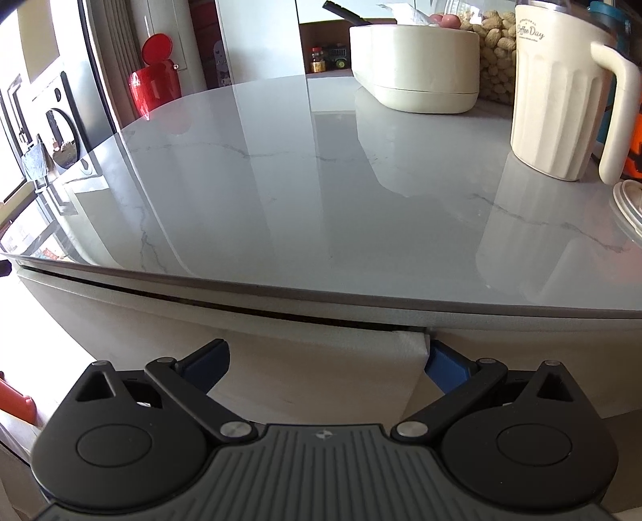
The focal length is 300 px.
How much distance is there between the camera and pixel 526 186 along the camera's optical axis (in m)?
0.176

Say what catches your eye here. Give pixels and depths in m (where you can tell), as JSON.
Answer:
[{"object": "tabletop", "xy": [321, 180], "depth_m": 0.180}, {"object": "drawer", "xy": [321, 373]}]

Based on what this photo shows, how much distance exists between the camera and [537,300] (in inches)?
4.11

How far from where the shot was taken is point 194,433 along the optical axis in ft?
0.170

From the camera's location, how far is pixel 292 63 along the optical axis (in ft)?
4.142

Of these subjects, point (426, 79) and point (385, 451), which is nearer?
point (385, 451)

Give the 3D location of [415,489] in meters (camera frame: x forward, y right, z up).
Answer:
(0.040, 0.016, -0.037)

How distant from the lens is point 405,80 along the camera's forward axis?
265mm

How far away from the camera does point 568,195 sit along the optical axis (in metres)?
0.167

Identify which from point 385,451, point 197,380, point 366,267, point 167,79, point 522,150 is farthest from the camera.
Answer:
point 167,79

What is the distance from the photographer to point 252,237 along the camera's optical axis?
14.5cm

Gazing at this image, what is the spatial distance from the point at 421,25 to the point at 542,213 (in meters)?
0.220

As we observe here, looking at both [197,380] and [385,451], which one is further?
[197,380]

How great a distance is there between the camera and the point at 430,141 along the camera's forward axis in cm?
22.1

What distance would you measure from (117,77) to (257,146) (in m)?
1.619

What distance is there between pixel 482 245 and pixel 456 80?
239 mm

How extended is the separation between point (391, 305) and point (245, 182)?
0.129 m

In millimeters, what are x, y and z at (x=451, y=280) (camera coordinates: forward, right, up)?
(115, 53, -3)
